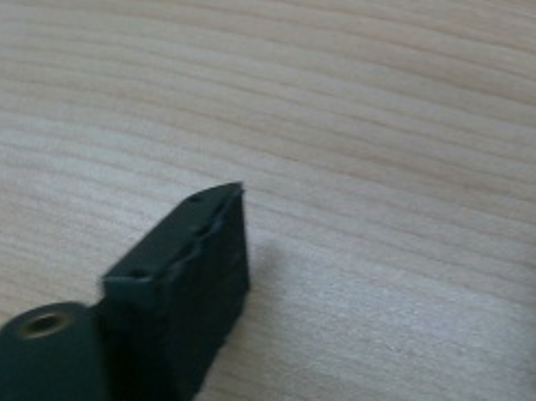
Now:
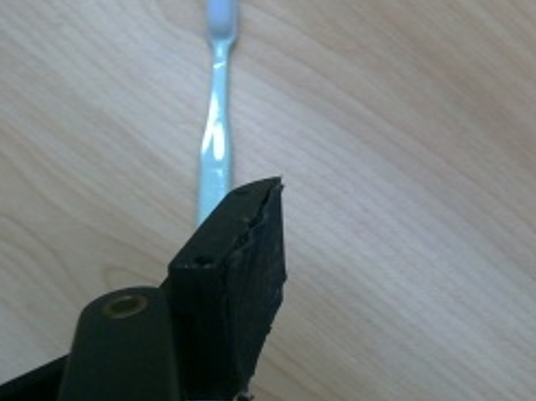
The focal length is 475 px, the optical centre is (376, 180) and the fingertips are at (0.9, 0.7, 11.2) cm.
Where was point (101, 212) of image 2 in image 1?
out of view
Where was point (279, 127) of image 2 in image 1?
[40, 41]
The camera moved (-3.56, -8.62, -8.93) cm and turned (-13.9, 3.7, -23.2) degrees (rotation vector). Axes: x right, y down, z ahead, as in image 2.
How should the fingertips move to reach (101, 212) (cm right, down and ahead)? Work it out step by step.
In image 1: out of view, so can't triangulate
Estimated depth ≈ 18.0 cm
Right of the camera = (x - centre x) · depth / focal length = (101 - 376) · 18.0 / 475 = -10.4 cm
Down from the camera = (y - centre y) · depth / focal length = (212 - 180) · 18.0 / 475 = 1.2 cm
From the fingertips = (right, down, depth) - fingertips = (-10.4, 1.2, 18.0) - (0.9, 0.7, 11.2) = (-11.3, 0.5, 6.8) cm
Would closing now pinch that exact spot? no
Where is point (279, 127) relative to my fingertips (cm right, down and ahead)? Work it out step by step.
In image 1: (40, 41)
Lens distortion: small
With the camera's turn undone = (40, 41) rotated by (13.9, -3.7, 23.2) degrees = (62, -267)
Parallax in y = -267 - 127 = -394 px
Pixels from centre = -267 - 180 = -447 px
Depth = (focal length · move down - pixels from centre · move ahead) / parallax = (475 · (-8.62) - (-447) · (-8.93)) / (-394) = (-4094.5 - 3991.71) / (-394) = -8086.21 / (-394) = 20.5 cm
Right of the camera = (x - centre x) · depth / focal length = (279 - 376) · 20.5 / 475 = -4.2 cm
Down from the camera = (y - centre y) · depth / focal length = (127 - 180) · 20.5 / 475 = -2.3 cm
From the fingertips = (right, down, depth) - fingertips = (-4.2, -2.3, 20.5) - (0.9, 0.7, 11.2) = (-5.1, -3.0, 9.3) cm
Would closing now pinch that exact spot? no
